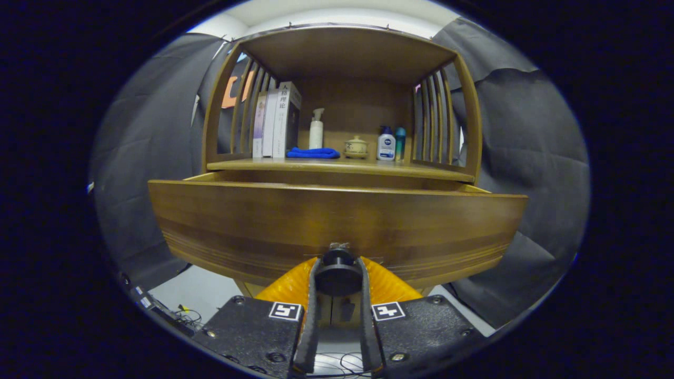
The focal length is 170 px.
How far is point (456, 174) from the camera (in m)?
0.261
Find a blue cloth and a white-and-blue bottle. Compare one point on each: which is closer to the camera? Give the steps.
Blue cloth: at (324, 153), depth: about 45.0 cm
White-and-blue bottle: at (387, 140), depth: about 53.5 cm
Depths: 45.0 < 53.5
Closer to the camera: blue cloth
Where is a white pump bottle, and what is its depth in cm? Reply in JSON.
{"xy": [317, 124], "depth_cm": 51.9}
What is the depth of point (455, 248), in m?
0.151
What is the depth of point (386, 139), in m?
0.535
